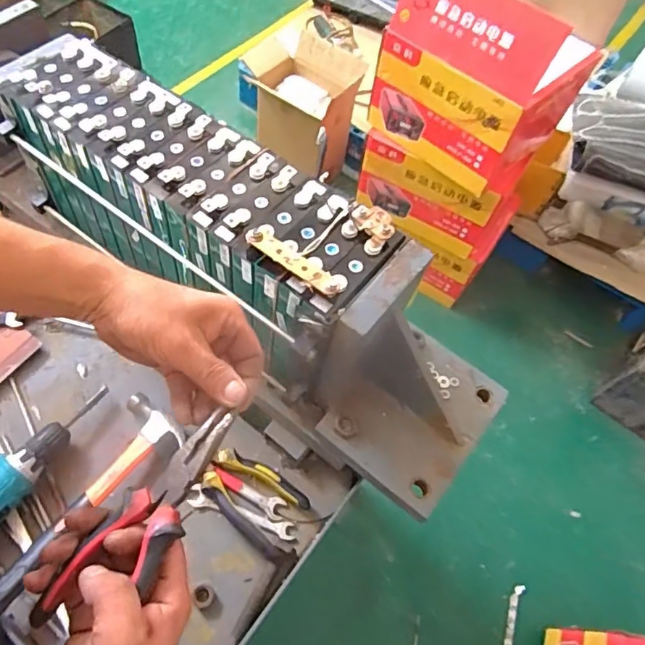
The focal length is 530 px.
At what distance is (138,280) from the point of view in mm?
376

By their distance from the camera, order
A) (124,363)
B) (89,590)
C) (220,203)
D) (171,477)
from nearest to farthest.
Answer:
(89,590) < (171,477) < (220,203) < (124,363)

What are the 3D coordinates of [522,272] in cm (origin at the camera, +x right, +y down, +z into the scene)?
(63.5, -15.9, 177.0)

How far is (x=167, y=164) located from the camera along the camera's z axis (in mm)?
566

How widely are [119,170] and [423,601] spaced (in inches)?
45.82

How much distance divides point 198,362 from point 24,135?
46.5cm

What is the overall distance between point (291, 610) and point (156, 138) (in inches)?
45.02

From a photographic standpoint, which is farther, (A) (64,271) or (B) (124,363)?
(B) (124,363)

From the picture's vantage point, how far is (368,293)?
0.520 meters

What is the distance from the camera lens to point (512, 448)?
4.935 feet

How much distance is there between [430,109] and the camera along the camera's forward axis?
121.1cm

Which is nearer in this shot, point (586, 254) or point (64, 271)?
point (64, 271)

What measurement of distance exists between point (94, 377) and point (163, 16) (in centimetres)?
211.2

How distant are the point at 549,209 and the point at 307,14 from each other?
4.305ft

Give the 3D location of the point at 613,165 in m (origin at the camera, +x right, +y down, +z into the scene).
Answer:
(0.747, -0.406, 1.449)

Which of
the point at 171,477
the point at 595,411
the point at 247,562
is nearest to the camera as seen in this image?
the point at 171,477

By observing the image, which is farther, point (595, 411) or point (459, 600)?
point (595, 411)

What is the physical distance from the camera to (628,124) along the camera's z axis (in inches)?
61.97

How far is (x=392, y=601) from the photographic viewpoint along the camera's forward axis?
1275mm

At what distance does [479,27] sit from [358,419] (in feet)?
2.754

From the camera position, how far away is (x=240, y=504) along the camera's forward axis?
691 mm

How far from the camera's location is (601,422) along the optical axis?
155.0 cm

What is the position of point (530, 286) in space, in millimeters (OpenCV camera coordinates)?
(653, -114, 1754)
